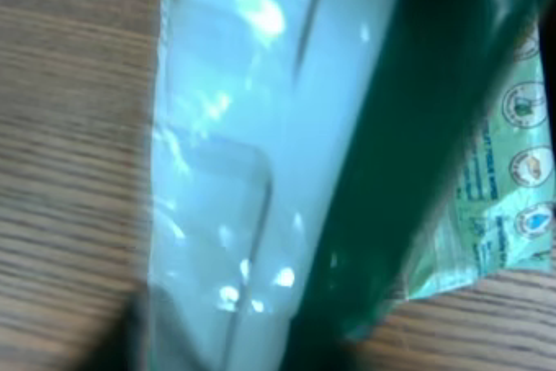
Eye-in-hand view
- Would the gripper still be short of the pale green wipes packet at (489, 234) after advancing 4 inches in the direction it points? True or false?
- False.
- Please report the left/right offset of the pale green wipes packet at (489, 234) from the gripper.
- Around 0.069 metres to the right.
